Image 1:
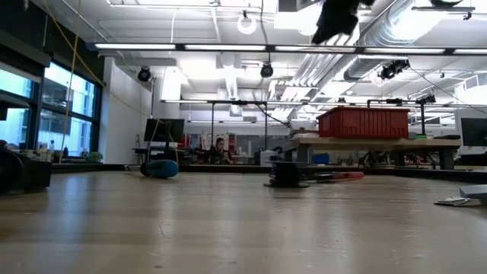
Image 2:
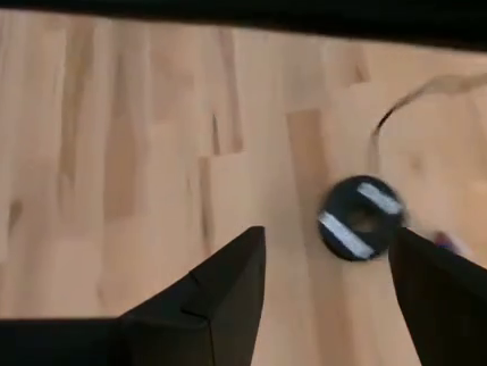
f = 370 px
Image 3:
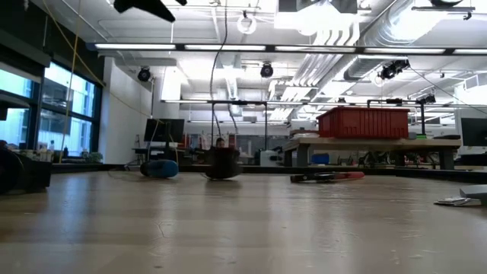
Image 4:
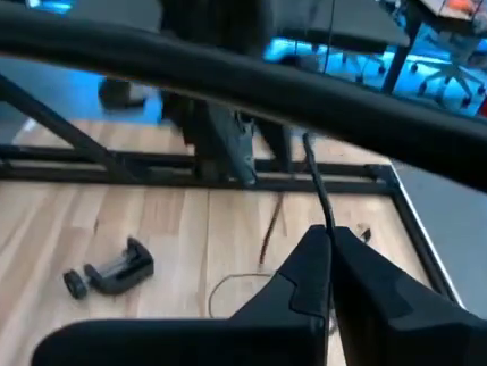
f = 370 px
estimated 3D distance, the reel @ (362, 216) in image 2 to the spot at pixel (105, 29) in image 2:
331 mm
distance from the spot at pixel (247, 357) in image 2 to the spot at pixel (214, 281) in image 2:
26 mm
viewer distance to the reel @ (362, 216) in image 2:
308 mm
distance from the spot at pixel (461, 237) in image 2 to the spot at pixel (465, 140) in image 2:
91 mm
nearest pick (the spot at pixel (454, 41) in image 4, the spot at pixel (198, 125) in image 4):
the spot at pixel (198, 125) in image 4
